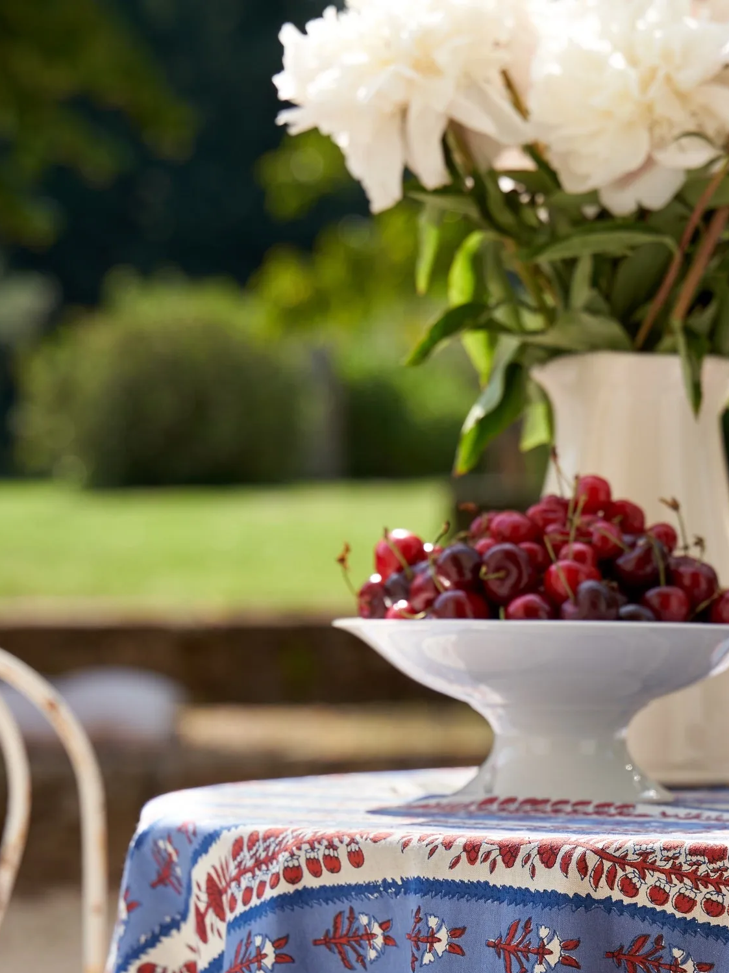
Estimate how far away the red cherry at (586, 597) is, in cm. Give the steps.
Endpoints: (561, 605), (620, 605)
True size ≈ 2.8 cm
Apparent size = 620 - 561 = 59 px
Focal length ≈ 4380 px
Depth = focal length × true size / apparent size = 4380 × 2.8 / 59 = 207.9 cm
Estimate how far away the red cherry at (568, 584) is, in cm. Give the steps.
Endpoints: (549, 597), (593, 566)
True size ≈ 2.5 cm
Apparent size = √((593 - 549)² + (597 - 566)²) = 54 px
Depth = focal length × true size / apparent size = 4380 × 2.5 / 54 = 202.8 cm
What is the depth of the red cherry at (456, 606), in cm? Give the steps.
Endpoints: (429, 610), (490, 611)
True size ≈ 2.9 cm
Apparent size = √((490 - 429)² + (611 - 610)²) = 61 px
Depth = focal length × true size / apparent size = 4380 × 2.9 / 61 = 208.2 cm
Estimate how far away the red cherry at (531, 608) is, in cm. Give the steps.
Endpoints: (503, 610), (553, 610)
True size ≈ 2.4 cm
Apparent size = 553 - 503 = 50 px
Depth = focal length × true size / apparent size = 4380 × 2.4 / 50 = 210.2 cm
